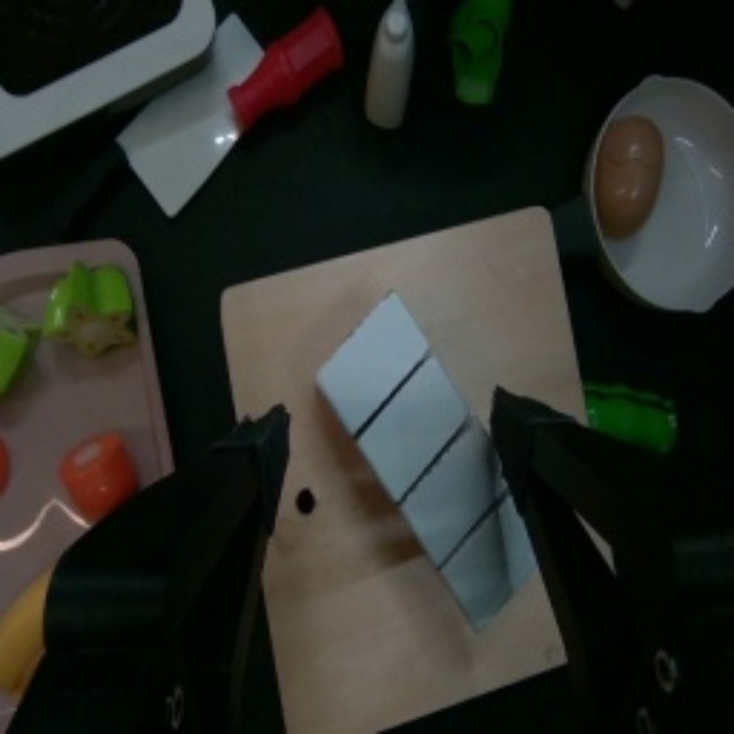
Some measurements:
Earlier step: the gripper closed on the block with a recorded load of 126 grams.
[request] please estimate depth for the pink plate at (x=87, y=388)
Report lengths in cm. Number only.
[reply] 29.2
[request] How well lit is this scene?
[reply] The scene is dimly lit, with a dark background.
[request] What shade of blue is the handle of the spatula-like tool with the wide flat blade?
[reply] It's not blue; it's red.
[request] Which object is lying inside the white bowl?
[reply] A brown egg
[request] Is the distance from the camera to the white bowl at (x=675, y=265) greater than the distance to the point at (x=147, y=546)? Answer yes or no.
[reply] yes
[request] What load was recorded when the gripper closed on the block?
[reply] 126 grams
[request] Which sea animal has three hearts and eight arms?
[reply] An octopus
